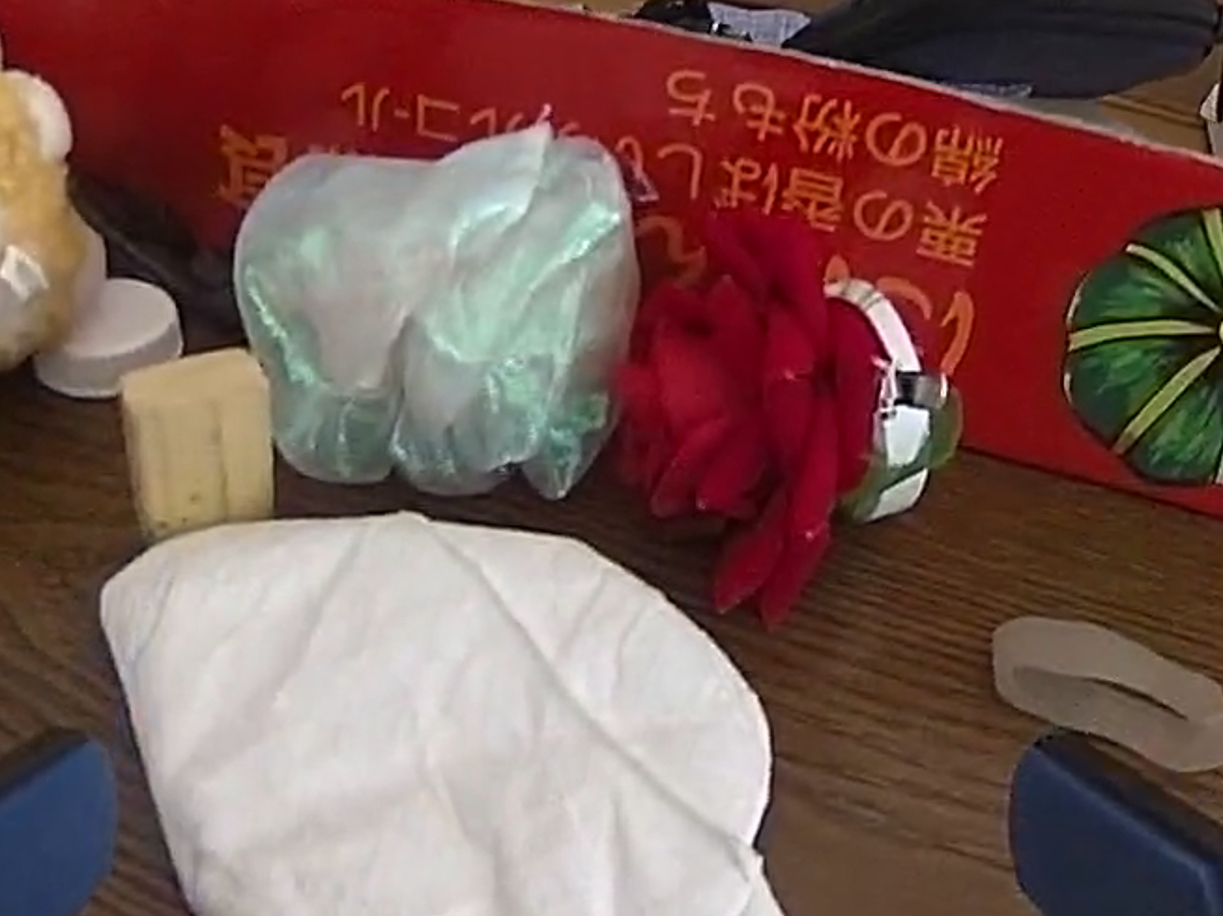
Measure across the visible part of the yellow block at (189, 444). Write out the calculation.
Actual span ≈ 2.3 cm
Opposite edges: (125, 455), (269, 432)
Span in the image = √((269 − 125)² + (455 − 432)²) = 146 px
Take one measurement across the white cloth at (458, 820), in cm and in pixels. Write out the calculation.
Actual span ≈ 7.7 cm
Opposite edges: (173, 868), (772, 768)
Span in the image = √((772 − 173)² + (868 − 768)²) = 607 px
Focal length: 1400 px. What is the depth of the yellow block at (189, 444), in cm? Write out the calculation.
Distance = focal length × actual span / span in the image = 1400 × 2.3 / 146 = 22.1 cm
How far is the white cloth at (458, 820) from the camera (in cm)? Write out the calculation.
Distance = focal length × actual span / span in the image = 1400 × 7.7 / 607 = 17.8 cm
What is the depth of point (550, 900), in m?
0.157
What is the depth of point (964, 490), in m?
0.248
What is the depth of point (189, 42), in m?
0.263
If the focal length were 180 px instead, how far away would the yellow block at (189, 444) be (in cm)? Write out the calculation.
Distance = focal length × actual span / span in the image = 180 × 2.3 / 146 = 2.8 cm
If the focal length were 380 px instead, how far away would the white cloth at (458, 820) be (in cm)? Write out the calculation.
Distance = focal length × actual span / span in the image = 380 × 7.7 / 607 = 4.8 cm
